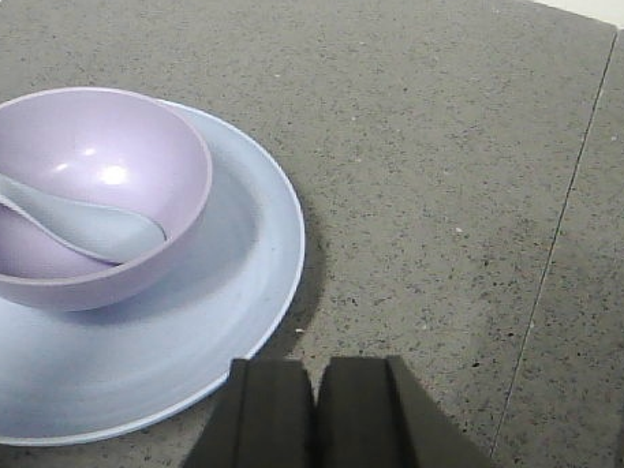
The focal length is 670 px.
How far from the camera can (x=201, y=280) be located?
36.0cm

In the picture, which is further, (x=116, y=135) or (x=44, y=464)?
(x=116, y=135)

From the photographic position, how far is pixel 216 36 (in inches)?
20.56

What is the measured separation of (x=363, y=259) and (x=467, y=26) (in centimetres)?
27.7

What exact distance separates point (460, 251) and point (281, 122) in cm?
15.3

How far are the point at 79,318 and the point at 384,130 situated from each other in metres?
0.237

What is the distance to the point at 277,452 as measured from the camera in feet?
0.275

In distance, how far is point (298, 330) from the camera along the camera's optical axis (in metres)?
0.350

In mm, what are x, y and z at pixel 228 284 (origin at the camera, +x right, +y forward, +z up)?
(-44, 358, -27)

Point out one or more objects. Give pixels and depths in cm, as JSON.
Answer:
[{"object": "grey speckled worktop", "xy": [452, 142], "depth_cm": 46.2}, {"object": "pale blue plate", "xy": [227, 292], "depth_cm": 35.5}, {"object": "spoon", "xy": [30, 202], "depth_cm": 34.0}, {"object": "lavender bowl", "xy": [83, 148], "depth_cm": 38.3}]

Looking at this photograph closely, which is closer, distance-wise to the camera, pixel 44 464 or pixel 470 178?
pixel 44 464

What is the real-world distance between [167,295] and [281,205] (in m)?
0.080

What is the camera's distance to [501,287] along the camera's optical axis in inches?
15.08

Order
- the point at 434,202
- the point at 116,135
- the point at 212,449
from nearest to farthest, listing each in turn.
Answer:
the point at 212,449 → the point at 116,135 → the point at 434,202

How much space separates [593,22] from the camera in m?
0.584

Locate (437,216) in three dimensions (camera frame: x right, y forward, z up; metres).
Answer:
(0.077, 0.415, 0.011)

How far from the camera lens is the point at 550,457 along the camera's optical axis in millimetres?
319

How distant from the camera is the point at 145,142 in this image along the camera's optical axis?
0.380 m
